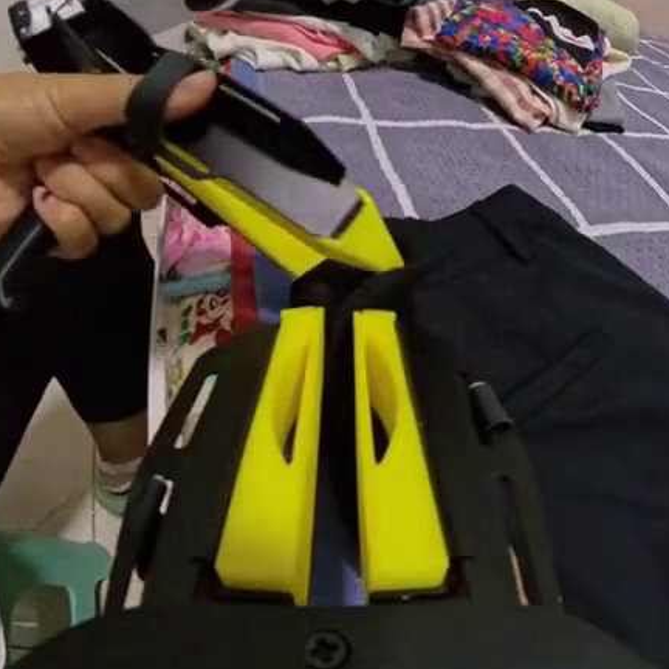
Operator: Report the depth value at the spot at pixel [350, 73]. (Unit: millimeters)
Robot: 600
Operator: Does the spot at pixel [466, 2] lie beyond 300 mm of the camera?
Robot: yes
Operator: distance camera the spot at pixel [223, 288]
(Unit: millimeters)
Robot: 372
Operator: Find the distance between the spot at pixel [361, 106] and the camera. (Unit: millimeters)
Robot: 534
